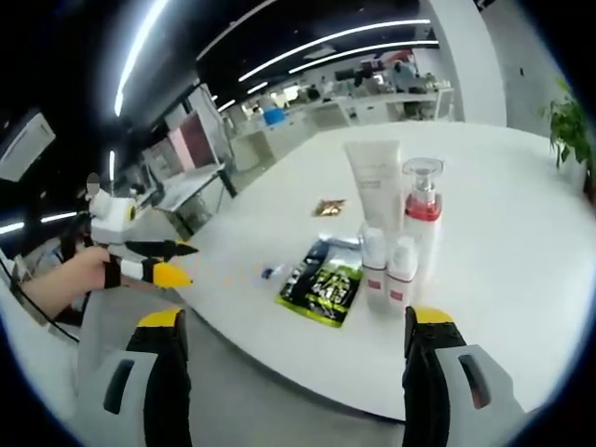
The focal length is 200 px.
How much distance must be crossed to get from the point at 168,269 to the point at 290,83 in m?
4.77

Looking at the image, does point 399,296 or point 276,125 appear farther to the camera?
point 276,125

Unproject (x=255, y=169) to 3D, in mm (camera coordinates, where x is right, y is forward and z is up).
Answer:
(-716, 3388, 946)

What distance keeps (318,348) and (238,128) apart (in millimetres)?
3795

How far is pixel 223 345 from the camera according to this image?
259mm

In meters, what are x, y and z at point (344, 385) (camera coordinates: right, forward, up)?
(0.054, 0.159, -0.182)

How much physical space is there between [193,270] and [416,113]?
3534 mm

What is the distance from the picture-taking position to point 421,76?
236.4cm

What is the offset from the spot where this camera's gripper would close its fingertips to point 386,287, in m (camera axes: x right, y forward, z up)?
(0.085, 0.055, -0.013)

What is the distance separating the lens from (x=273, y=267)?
0.36 meters

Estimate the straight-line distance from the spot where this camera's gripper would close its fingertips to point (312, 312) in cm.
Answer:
14.4

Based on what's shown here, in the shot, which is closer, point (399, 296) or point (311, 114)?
point (399, 296)

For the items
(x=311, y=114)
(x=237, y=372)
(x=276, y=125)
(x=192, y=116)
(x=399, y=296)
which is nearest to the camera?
(x=399, y=296)

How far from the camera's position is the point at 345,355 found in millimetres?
189

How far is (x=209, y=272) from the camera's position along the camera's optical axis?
1.363ft

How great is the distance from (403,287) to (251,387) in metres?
0.23

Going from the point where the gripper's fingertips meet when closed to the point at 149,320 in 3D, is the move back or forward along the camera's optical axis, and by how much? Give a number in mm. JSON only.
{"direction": "back", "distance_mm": 60}

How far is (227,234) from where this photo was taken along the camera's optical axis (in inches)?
20.76

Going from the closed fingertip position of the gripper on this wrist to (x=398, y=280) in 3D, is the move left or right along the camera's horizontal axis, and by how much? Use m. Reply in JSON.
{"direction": "right", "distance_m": 0.085}

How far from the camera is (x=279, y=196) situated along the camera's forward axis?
600 mm

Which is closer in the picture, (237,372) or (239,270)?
(237,372)

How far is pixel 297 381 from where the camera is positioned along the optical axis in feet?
0.59

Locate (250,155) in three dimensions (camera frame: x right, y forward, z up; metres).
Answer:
(-0.824, 3.427, 1.235)

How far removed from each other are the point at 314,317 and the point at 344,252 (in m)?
0.12

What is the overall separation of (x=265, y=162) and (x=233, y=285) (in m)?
3.38

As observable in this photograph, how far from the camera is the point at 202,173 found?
69.7 cm

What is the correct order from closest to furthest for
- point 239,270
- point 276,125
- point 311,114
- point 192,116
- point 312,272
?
point 312,272 < point 239,270 < point 192,116 < point 311,114 < point 276,125
